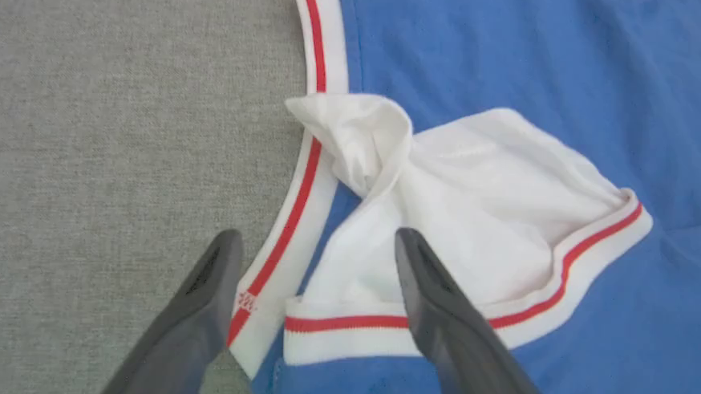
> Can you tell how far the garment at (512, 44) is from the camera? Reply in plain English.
About 0.210 m from the camera.
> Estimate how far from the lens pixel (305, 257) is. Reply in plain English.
Around 0.149 m.
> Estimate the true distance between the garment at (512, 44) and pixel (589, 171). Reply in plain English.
Approximately 0.074 m.
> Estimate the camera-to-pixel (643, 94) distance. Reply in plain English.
Looks like 0.204 m.
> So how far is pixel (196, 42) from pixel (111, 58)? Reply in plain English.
Approximately 0.037 m.
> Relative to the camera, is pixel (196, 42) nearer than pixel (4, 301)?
No.
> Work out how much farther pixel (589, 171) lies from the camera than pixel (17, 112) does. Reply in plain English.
By about 0.036 m.
